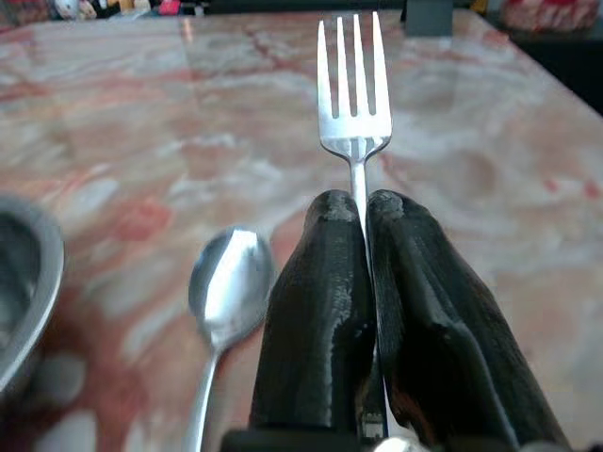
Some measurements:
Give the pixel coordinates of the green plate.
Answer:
This image doesn't seem to have a green plate in it.
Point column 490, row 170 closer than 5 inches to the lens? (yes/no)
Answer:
No
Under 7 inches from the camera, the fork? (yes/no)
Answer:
Yes
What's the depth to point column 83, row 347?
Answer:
Point column 83, row 347 sits about 6.1 inches away.
